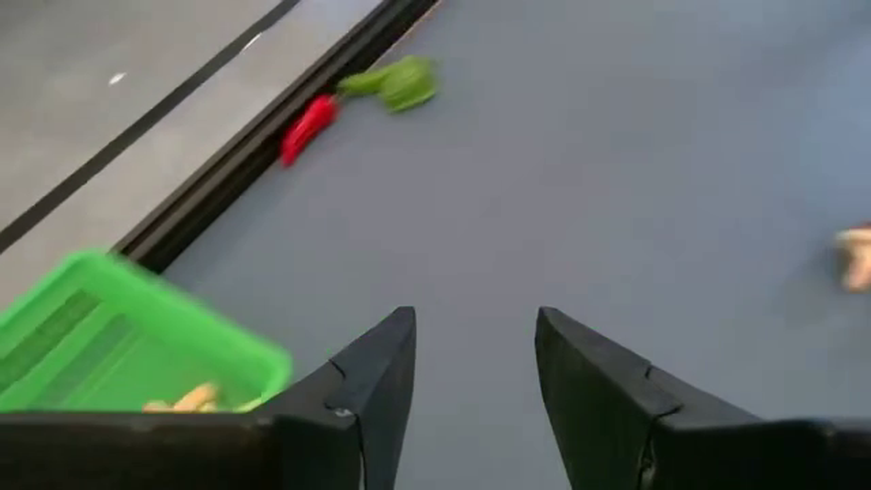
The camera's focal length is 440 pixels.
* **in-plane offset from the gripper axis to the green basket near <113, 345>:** left 17.0 centimeters, down 6.2 centimeters
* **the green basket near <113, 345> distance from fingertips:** 20.1 centimeters
